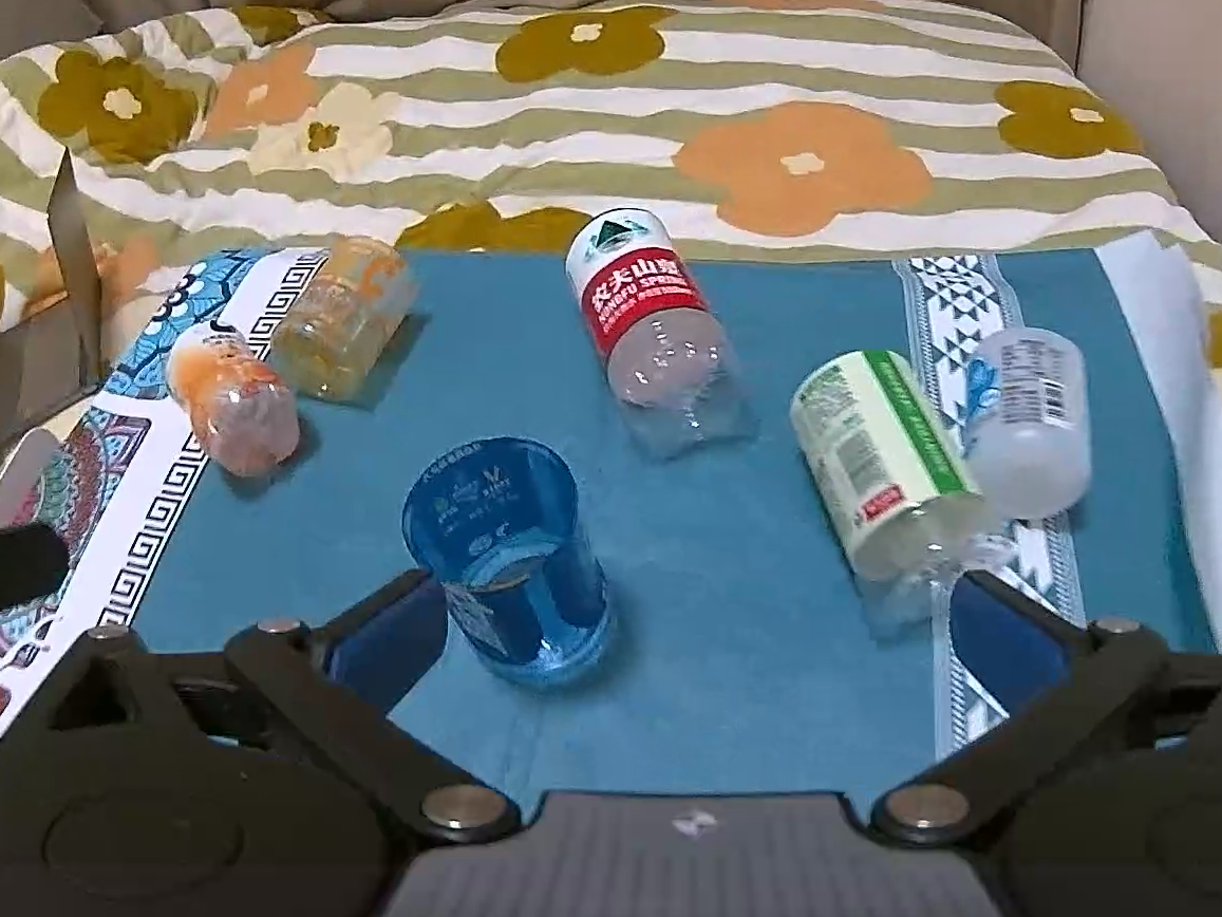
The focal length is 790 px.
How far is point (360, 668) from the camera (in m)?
0.099
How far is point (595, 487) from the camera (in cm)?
37.3
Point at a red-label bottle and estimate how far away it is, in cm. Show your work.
Position in the image: (655, 350)
Endpoints: (596, 352), (709, 308)
Span in the image = √((709 - 596)² + (352 - 308)²) = 121 px
Actual span ≈ 5.7 cm
Depth = focal length × actual span / span in the image = 790 × 5.7 / 121 = 37.2 cm
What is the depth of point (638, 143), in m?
0.915
